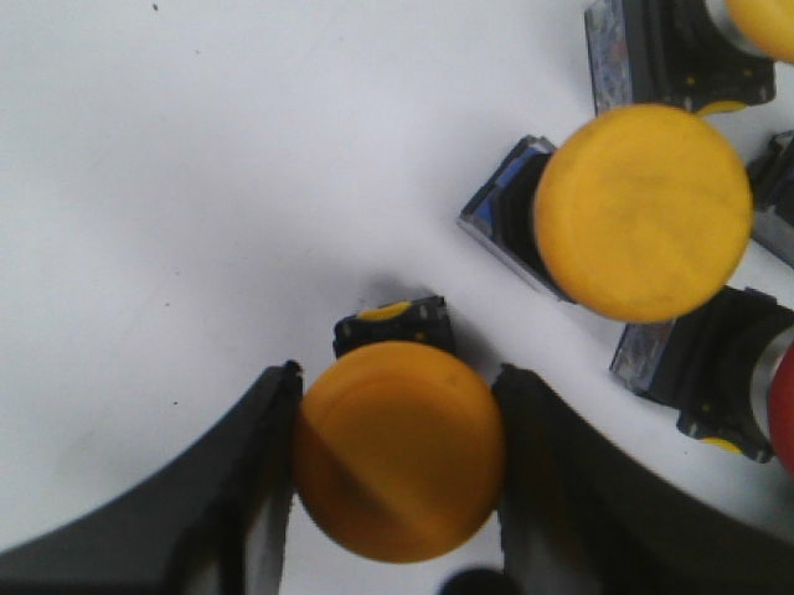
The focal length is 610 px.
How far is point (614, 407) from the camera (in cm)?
18.6
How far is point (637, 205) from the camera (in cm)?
10.5
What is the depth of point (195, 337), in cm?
17.6
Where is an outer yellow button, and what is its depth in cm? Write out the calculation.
Position in the image: (643, 201)
Edge pixels: (535, 213), (751, 213)
Apparent span = 751 - 535 = 216 px
Actual span ≈ 3.7 cm
Distance = focal length × actual span / apparent span = 610 × 3.7 / 216 = 10.4 cm
